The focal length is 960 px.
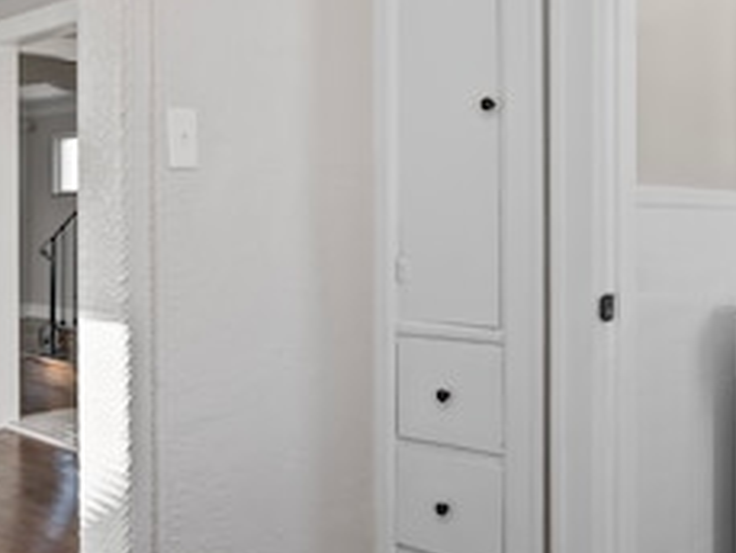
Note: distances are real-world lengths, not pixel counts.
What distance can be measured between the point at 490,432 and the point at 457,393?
0.12 m

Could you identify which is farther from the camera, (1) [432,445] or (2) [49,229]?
(2) [49,229]

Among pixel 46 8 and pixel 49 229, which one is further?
pixel 49 229

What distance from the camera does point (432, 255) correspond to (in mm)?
2476

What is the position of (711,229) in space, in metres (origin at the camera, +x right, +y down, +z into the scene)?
(0.95, -0.14, 3.12)

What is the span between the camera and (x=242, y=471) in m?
2.19

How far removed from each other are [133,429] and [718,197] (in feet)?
6.48

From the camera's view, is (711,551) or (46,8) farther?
(46,8)

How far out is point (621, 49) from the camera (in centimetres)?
224

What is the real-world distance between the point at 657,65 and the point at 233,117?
127 centimetres

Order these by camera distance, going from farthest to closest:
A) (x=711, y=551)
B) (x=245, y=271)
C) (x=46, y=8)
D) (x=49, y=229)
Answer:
(x=49, y=229) > (x=46, y=8) > (x=711, y=551) > (x=245, y=271)

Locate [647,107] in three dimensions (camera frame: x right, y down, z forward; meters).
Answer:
(0.70, -0.45, 2.78)

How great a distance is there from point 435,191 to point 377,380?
20.1 inches

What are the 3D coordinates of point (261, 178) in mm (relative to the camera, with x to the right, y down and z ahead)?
(-253, -229, 2224)

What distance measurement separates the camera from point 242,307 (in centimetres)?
218

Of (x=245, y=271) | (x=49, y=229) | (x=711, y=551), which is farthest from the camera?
(x=49, y=229)

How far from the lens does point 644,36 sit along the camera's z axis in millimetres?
2747

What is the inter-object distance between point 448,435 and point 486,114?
0.78m

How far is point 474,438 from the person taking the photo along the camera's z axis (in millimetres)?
2426

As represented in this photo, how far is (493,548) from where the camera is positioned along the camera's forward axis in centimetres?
240

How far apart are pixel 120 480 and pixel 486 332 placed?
3.09 feet

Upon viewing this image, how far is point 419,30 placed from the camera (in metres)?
2.46

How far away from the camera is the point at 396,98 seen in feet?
8.22
